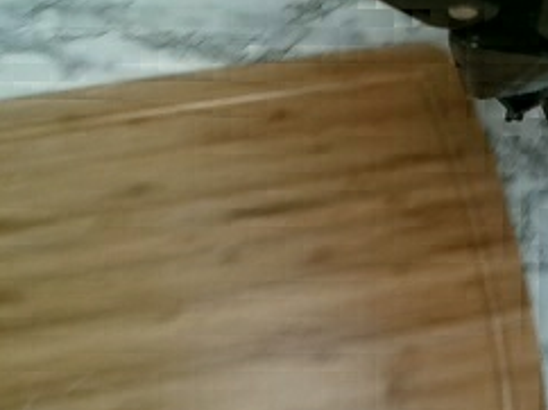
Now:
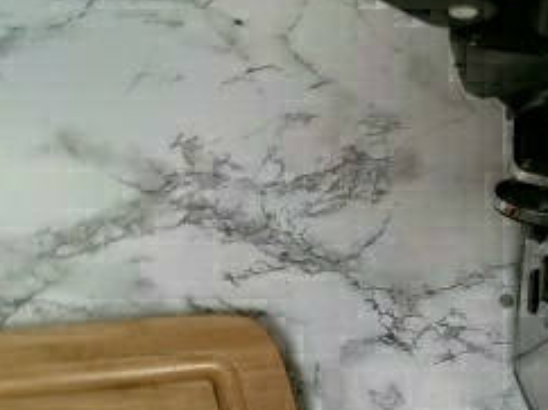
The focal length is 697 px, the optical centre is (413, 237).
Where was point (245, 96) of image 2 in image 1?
out of view
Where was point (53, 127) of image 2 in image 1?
out of view
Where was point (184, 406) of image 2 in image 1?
[404, 97]
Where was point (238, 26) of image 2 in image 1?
out of view
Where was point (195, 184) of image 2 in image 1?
out of view
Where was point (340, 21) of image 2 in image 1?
out of view
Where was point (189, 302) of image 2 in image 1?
[387, 45]
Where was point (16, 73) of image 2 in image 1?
out of view
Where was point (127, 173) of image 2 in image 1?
out of view
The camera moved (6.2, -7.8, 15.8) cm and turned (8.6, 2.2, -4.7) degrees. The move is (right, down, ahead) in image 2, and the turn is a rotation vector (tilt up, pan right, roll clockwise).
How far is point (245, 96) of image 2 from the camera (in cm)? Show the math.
Match in image 1: out of view, so can't triangulate
Depth: about 30.7 cm
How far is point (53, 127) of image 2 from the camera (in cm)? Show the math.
Match in image 1: out of view, so can't triangulate
Depth: about 29.0 cm
